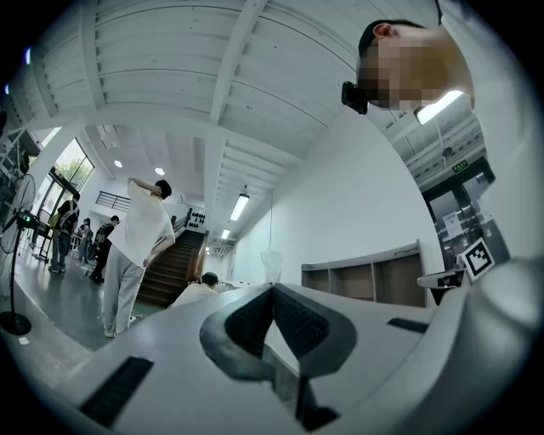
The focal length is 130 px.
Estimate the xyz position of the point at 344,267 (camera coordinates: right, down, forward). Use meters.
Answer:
(0.471, 0.313, 0.722)

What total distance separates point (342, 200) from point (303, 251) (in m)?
0.666

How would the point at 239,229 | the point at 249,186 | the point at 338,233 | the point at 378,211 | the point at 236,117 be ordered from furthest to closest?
the point at 239,229
the point at 249,186
the point at 236,117
the point at 338,233
the point at 378,211

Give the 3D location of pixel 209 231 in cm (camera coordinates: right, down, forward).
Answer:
(-219.3, 47.7, 432.1)

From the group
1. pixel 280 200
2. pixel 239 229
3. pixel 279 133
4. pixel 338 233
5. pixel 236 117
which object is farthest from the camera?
pixel 239 229

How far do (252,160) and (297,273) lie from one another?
1794 millimetres

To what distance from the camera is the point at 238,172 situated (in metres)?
2.232

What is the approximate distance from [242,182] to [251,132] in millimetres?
1148

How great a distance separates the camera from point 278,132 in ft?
4.921

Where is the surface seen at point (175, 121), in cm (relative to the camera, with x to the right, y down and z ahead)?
(-111.8, -114.6, 107.6)

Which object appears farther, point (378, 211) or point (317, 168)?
point (317, 168)

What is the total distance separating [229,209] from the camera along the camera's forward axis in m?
3.446

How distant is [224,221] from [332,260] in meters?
3.770

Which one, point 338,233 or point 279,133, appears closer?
point 338,233

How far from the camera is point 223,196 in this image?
292.7cm

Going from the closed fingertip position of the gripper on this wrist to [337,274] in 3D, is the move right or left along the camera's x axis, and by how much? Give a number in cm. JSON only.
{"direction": "right", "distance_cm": 47.9}

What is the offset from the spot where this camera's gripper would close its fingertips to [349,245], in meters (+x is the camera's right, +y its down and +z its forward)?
(0.576, 0.146, 0.740)

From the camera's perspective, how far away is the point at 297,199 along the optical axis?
167.2 centimetres

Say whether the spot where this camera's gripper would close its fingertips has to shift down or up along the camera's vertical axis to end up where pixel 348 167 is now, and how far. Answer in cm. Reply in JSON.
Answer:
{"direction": "up", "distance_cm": 49.6}

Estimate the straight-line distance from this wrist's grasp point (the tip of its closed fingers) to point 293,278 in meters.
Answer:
1.440

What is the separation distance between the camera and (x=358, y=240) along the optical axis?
793 millimetres

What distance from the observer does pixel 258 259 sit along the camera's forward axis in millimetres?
2492

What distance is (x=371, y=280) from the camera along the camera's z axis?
2.060 ft

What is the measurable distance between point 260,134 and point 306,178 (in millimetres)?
831

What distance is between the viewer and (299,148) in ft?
5.541

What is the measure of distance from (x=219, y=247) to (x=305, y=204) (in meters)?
4.154

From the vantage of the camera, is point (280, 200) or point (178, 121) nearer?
point (178, 121)
